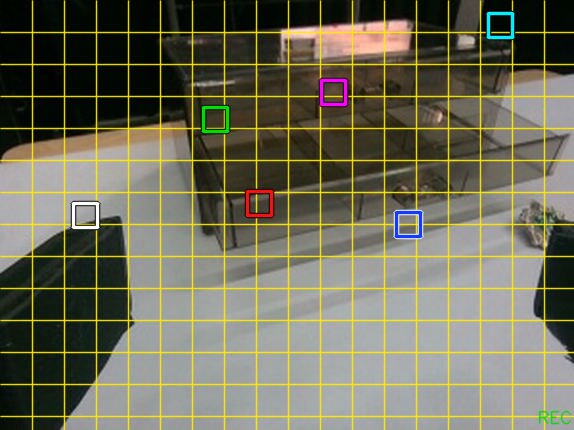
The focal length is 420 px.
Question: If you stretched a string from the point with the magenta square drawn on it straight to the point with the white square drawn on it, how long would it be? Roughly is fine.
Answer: Roughly 20 cm in a straight line.

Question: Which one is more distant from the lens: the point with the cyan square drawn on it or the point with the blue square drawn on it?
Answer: The point with the cyan square drawn on it is further away.

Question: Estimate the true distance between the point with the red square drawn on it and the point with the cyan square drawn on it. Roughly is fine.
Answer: About 167 cm apart.

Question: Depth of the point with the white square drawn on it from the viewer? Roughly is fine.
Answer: I'd say 31 cm.

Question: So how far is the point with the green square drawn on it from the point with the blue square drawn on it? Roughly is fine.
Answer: Roughly 15 cm.

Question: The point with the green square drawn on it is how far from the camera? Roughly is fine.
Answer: The depth is 24 cm.

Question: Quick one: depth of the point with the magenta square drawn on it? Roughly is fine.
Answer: The camera is 26 cm from the point with the magenta square drawn on it.

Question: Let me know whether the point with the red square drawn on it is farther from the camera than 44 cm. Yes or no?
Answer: no

